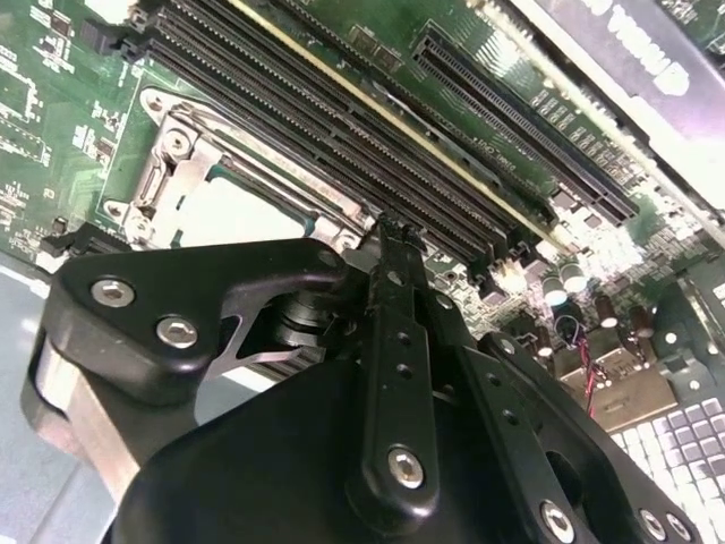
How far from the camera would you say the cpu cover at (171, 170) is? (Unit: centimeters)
16 cm
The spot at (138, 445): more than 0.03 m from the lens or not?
yes
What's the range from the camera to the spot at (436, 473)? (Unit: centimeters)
6 cm
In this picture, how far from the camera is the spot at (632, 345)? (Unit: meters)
0.18 m
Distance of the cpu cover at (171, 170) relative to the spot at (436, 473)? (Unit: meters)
0.14 m
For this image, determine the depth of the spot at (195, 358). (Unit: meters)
0.07 m
